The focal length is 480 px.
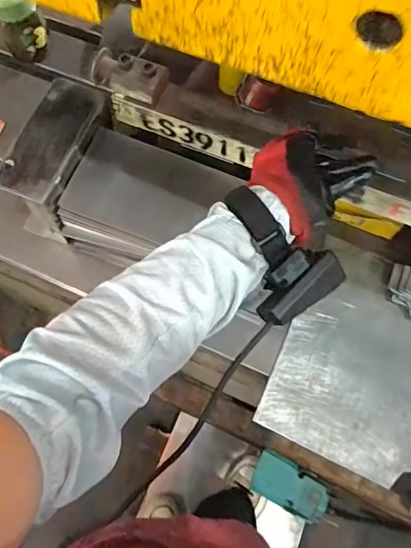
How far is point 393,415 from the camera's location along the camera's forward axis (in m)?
0.591

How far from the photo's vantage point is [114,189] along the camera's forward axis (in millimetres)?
585

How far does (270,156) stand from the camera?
401 mm

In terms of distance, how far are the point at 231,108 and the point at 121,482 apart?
1.115 m

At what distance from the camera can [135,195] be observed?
1.958ft

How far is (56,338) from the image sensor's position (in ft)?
1.038

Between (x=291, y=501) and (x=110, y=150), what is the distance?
1024 millimetres

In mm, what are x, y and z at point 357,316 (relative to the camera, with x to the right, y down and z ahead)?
(195, 49, 626)

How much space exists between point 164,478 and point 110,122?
1.021 m

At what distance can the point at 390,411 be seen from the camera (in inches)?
23.31

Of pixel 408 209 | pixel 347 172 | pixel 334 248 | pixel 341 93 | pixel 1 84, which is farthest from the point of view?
pixel 1 84

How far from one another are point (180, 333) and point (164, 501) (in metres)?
1.108

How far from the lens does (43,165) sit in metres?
0.545

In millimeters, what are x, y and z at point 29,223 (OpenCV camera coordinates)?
(-243, -75, 657)

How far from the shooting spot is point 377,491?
4.269 feet

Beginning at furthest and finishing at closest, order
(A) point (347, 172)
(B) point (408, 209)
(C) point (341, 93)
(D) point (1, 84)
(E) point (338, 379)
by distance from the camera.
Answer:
(D) point (1, 84) → (E) point (338, 379) → (B) point (408, 209) → (A) point (347, 172) → (C) point (341, 93)

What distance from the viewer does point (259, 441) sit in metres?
1.247

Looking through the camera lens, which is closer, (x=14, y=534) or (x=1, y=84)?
(x=14, y=534)

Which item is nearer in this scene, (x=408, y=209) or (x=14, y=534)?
(x=14, y=534)

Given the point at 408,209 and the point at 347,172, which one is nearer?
the point at 347,172

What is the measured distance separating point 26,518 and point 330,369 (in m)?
0.408

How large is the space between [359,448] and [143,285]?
0.373 m

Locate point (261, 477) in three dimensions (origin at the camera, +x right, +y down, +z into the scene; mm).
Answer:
(134, 471, 1228)
